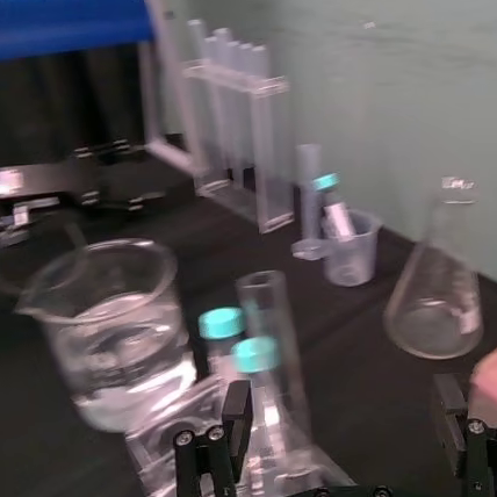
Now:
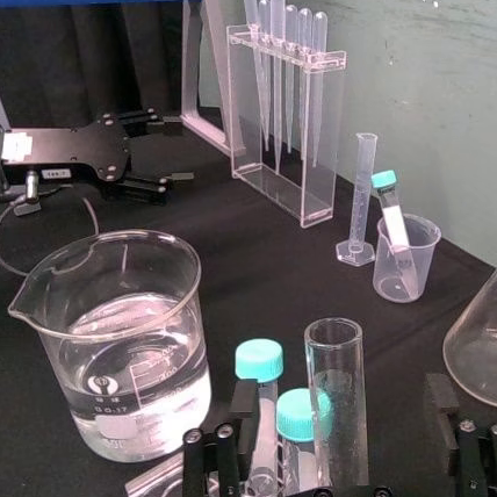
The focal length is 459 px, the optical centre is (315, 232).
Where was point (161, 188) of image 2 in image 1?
[136, 207]
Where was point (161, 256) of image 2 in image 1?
[140, 259]
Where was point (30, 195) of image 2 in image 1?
[25, 221]
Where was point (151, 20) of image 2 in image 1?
[112, 59]
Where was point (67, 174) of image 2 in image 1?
[54, 202]
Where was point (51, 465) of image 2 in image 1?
[63, 442]
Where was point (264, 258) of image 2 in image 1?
[232, 261]
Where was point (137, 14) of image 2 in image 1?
[98, 54]
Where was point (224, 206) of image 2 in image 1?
[194, 220]
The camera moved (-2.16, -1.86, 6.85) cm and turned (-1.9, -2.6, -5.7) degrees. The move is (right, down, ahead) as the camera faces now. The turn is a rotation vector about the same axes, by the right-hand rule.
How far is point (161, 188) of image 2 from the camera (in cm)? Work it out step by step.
Match in image 1: (136, 207)
Lens distortion: small
Corrected for the turn = (136, 207) rotated by (1.9, 2.6, 5.7) degrees = (163, 176)
Disparity in y = 176 - 188 = -12 px
Pixels from centre = 176 - 232 = -56 px
Depth = (focal length * move down - pixels from centre * move ahead) / disparity = (459 * (-1.86) - (-56) * 6.85) / (-12) = (-853.74 - (-383.6)) / (-12) = -470.14 / (-12) = 39.2 cm
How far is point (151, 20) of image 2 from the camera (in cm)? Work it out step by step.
Match in image 1: (112, 59)
Lens distortion: small
Corrected for the turn = (112, 59) rotated by (1.9, 2.6, 5.7) degrees = (153, 26)
Disparity in y = 26 - 20 = 6 px, too small to triangulate
Depth ≈ 83.0 cm
